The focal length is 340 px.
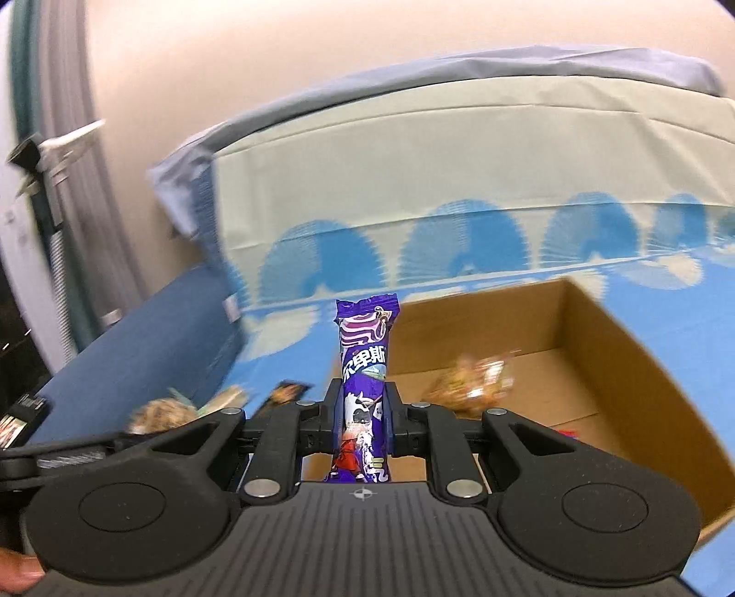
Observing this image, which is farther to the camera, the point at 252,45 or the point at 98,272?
the point at 98,272

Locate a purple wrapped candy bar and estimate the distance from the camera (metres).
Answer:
(365, 368), 0.141 metres

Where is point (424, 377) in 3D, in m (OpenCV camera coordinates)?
(0.078, 0.090, 0.431)

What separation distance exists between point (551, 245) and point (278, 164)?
59.0 centimetres

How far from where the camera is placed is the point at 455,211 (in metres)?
0.638

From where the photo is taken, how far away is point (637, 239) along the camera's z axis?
1.923ft

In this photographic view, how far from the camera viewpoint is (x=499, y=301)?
1.272 ft

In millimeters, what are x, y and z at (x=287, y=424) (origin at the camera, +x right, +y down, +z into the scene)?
(-20, 30, 84)

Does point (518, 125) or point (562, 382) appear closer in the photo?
point (562, 382)

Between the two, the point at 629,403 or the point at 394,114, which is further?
the point at 394,114

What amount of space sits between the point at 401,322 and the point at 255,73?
76.2 centimetres

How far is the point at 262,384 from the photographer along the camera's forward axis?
54.4 centimetres

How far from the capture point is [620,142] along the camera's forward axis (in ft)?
1.768

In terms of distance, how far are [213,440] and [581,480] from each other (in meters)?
0.082

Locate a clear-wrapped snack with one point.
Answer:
[478,381]

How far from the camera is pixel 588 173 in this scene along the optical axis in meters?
0.573

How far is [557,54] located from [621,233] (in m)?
0.455

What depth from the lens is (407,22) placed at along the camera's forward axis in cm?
62.6

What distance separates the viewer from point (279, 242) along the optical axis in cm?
69.1
